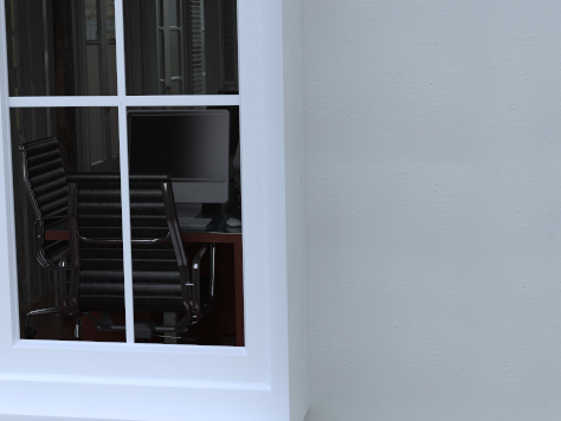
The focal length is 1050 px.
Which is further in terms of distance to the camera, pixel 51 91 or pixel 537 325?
pixel 51 91

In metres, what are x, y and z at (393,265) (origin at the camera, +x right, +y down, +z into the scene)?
(0.26, 0.12, 2.37)

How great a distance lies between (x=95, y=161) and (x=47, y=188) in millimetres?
1822

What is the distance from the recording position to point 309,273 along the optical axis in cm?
241

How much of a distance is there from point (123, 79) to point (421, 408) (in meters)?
1.00

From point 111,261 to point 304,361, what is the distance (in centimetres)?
204

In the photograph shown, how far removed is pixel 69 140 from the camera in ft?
21.7

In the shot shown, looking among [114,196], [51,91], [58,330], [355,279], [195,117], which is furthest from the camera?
[51,91]

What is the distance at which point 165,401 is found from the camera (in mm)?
2382

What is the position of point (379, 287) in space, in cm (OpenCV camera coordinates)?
(22, 17, 239)

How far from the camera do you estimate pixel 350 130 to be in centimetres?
234

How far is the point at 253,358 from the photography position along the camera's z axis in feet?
7.68

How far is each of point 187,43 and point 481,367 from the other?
7.43 meters

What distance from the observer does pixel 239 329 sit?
174 inches

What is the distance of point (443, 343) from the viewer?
2385mm

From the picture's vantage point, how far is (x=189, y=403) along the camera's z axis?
2371 millimetres

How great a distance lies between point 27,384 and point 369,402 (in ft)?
2.58

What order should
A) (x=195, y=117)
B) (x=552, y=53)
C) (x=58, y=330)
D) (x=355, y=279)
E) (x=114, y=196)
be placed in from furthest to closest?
(x=58, y=330)
(x=195, y=117)
(x=114, y=196)
(x=355, y=279)
(x=552, y=53)

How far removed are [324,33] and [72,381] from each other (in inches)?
38.3

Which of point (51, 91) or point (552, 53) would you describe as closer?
point (552, 53)

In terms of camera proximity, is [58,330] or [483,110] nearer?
[483,110]

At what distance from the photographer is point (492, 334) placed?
7.75 ft

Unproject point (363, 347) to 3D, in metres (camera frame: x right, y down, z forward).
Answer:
(0.19, 0.31, 2.42)
